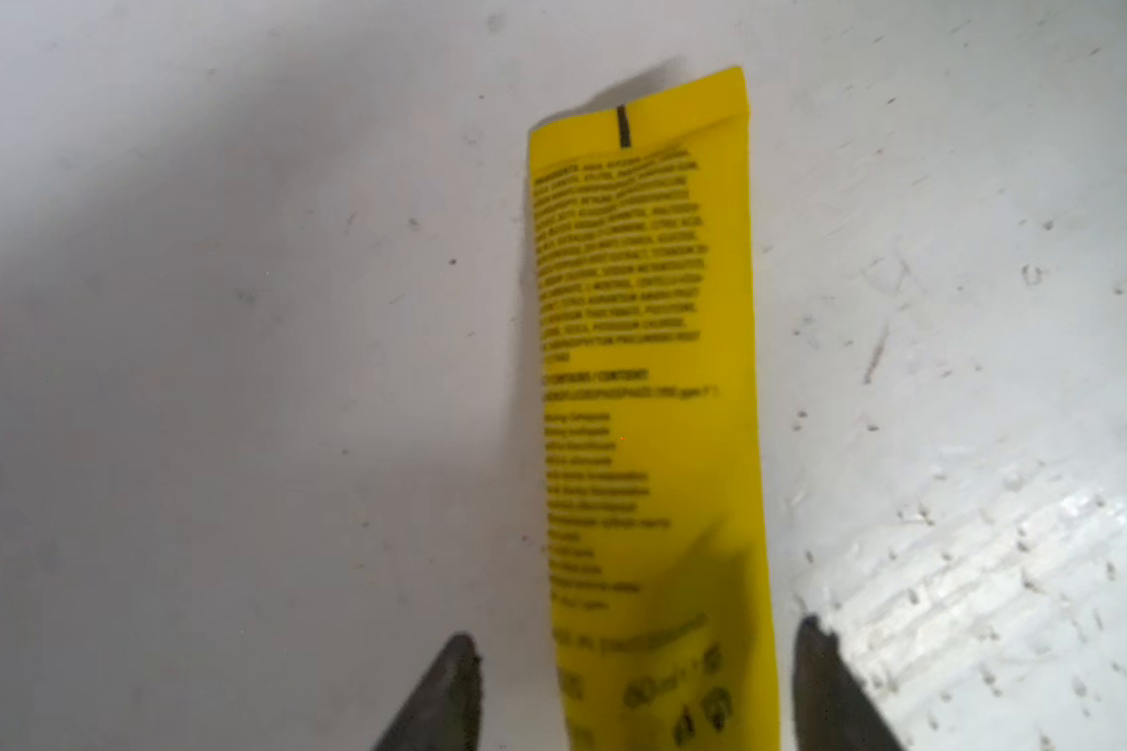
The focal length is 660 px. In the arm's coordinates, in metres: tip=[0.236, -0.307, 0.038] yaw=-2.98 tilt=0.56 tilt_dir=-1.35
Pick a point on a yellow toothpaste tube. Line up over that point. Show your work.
Yellow toothpaste tube: pixel (651, 372)
Spot straight below the gripper: (630, 657)
Gap right in the picture: about 0.003 m
Gap up in the picture: about 0.038 m
Picture right, in the arm's axes = (cos(yaw), sin(yaw)) = (cos(-2.98), sin(-2.98)) = (-0.987, -0.161)
Picture up, in the arm's axes = (-sin(yaw), cos(yaw)) = (0.161, -0.987)
Move = gap right * picture right + gap up * picture up = 0.003 * (-0.987, -0.161) + 0.038 * (0.161, -0.987) = (0.003, -0.038) m
Target = tip + move = (0.236, -0.307) + (0.003, -0.038) = (0.239, -0.345) m
Distance to move = sqrt(0.003^2 + (-0.038)^2) = 0.038 m
Already lined up (within 0.02 m)? 0.038 >= 0.02, so no
